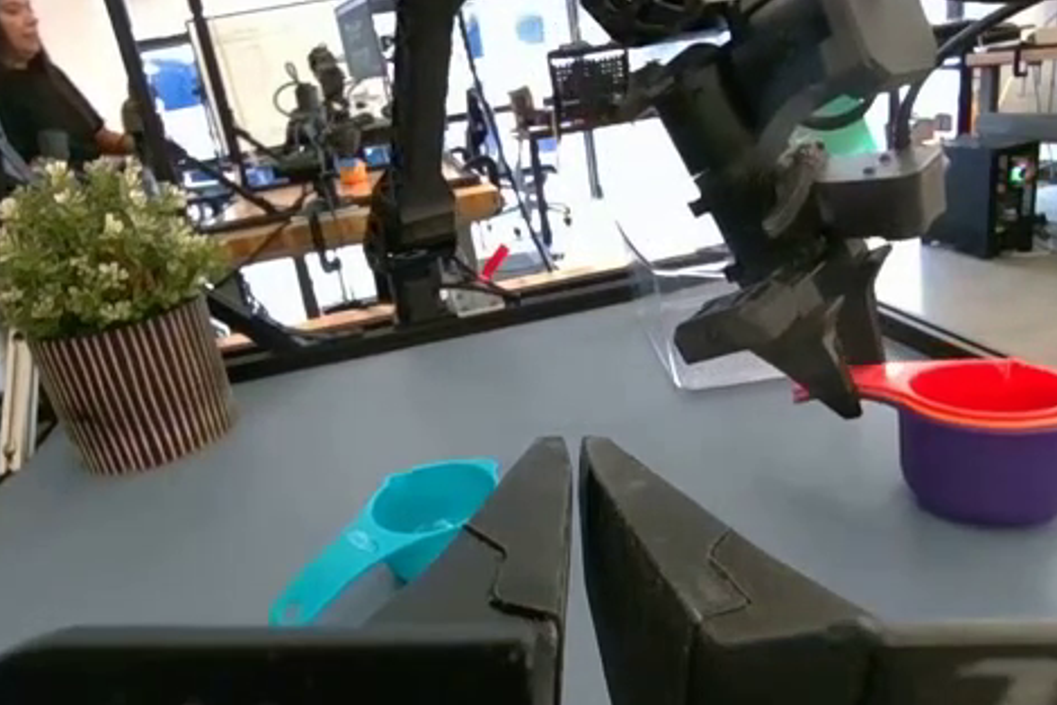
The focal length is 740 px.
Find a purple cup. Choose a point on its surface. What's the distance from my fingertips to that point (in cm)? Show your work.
Where the fingertips would meet: at (591, 487), depth ≈ 10.9 cm
Purple cup: at (992, 480), depth ≈ 34.5 cm
Ahead = object depth - fingertip depth = 34.5 - 10.9 = 23.6 cm
Right of the fingertips ≈ 21.2 cm
Down from the fingertips ≈ 3.8 cm
Distance = √(ahead² + right² + down²) = √(23.6² + 21.2² + 3.8²) = 32.0 cm
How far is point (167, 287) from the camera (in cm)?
57.3
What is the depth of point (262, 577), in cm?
42.8
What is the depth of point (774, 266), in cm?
36.9
